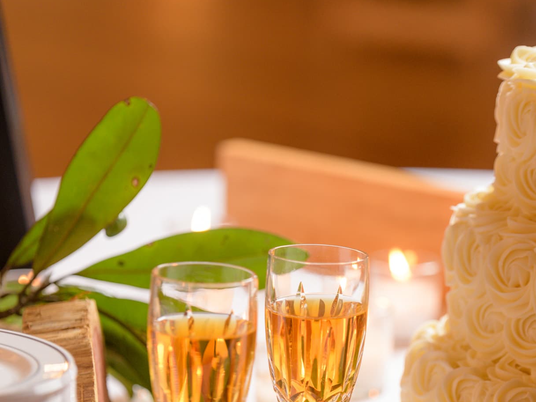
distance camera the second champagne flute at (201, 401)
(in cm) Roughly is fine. Depth: 90 cm.
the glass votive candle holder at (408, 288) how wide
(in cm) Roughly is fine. 6 cm, roughly.
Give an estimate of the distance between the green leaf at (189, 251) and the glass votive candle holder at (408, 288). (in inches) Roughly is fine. I'd say 15 in.
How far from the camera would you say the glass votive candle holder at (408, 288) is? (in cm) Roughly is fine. I'd say 149 cm.
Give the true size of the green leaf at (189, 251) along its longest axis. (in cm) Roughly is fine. That's around 15 cm.
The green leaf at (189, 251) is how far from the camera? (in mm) The camera is 1152 mm from the green leaf at (189, 251).
